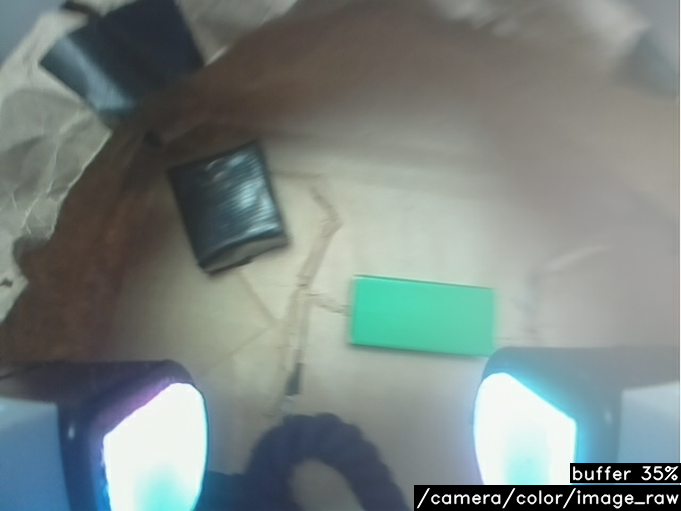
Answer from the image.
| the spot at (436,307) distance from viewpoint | 148 mm |
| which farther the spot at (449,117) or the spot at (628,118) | the spot at (449,117) |
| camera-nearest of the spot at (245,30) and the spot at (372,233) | the spot at (245,30) |
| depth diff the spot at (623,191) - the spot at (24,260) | 82 mm |
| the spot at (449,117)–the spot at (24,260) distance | 163 mm |
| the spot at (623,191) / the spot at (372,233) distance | 119 mm |
